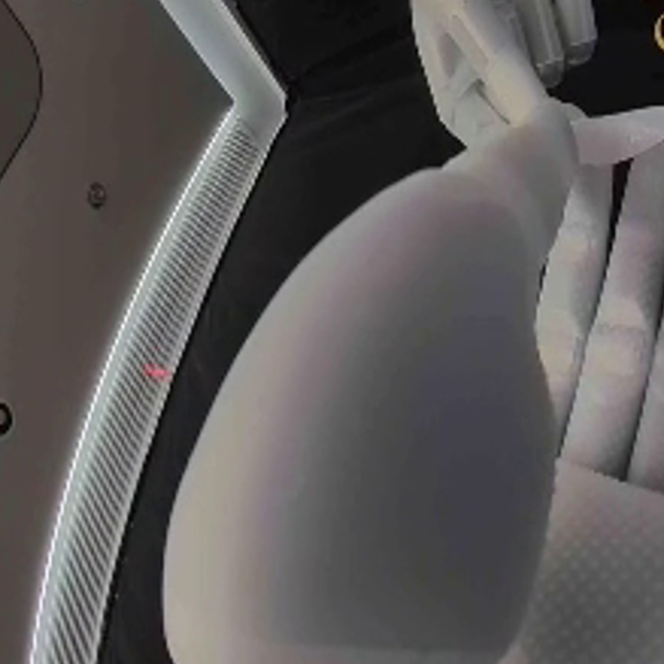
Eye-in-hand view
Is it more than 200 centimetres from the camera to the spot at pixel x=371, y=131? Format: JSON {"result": false}
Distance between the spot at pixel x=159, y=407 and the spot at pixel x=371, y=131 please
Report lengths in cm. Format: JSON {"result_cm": 99.2}
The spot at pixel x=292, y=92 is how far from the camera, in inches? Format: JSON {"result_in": 64.0}
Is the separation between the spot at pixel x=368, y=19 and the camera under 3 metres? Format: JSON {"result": true}
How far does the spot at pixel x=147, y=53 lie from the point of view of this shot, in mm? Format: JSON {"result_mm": 1250}
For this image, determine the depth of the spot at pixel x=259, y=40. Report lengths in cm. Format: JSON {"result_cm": 151.2}
